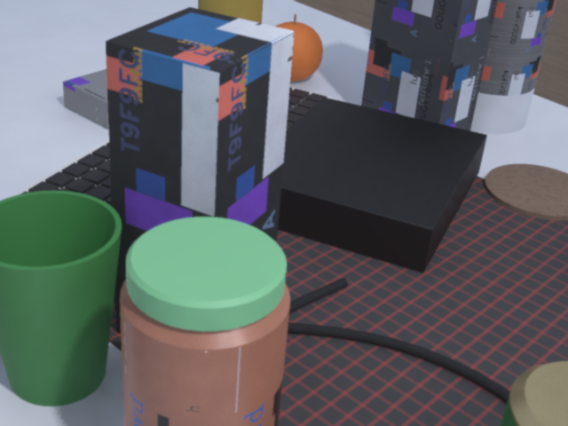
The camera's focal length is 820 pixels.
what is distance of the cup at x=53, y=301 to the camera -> 0.398 m
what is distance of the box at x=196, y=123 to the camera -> 0.398 m
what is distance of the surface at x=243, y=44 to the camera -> 0.411 m
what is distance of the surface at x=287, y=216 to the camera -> 0.604 m
